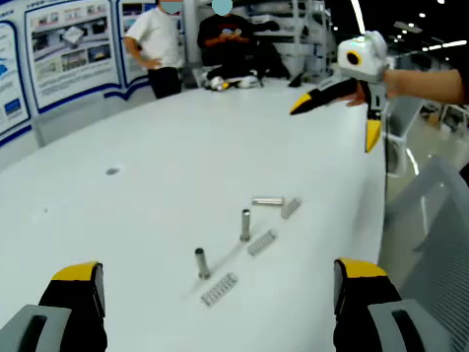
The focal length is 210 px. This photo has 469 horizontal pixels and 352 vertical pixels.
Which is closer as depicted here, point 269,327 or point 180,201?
point 269,327

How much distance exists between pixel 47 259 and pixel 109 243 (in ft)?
0.46

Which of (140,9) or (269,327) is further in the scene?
(140,9)

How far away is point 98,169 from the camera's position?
0.50 meters

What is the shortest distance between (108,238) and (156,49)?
155.7 centimetres

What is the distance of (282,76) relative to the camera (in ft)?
6.94

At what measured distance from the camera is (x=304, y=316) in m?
0.21

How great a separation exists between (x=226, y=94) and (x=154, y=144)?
727mm

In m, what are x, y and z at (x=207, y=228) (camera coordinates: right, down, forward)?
(-0.044, 0.086, 0.335)

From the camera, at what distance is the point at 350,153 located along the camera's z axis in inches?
21.29

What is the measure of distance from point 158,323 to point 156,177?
329 mm

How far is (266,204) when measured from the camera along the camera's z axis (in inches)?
15.07

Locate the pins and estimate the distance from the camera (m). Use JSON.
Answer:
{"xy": [244, 224], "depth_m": 0.292}

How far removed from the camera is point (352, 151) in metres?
0.55

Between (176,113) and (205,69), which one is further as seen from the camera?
(205,69)

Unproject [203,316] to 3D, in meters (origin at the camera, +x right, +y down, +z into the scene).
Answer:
(-0.033, 0.171, 0.212)

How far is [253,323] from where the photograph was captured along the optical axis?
0.20m

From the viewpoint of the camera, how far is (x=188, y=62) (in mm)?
2442
